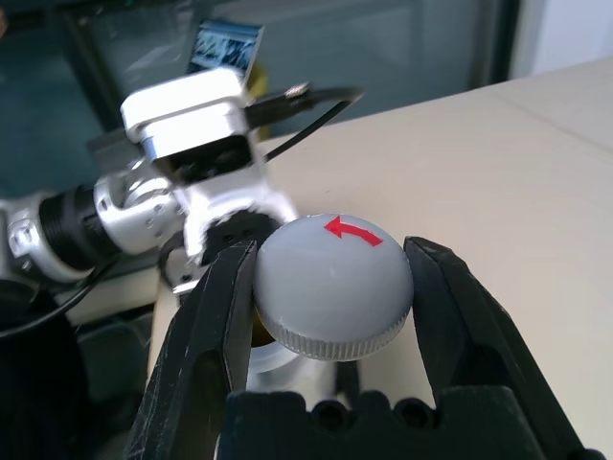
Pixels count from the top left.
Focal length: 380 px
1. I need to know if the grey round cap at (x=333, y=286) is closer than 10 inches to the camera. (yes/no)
Yes.
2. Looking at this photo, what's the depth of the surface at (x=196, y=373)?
2.9 inches.
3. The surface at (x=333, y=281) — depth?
4.3 inches.
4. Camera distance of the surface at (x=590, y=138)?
20.1 inches.
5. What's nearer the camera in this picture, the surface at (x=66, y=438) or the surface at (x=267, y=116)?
The surface at (x=267, y=116).
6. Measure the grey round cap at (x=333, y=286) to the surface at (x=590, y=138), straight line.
22.7 inches.
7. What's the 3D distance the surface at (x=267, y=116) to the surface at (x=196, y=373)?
5.5 inches.
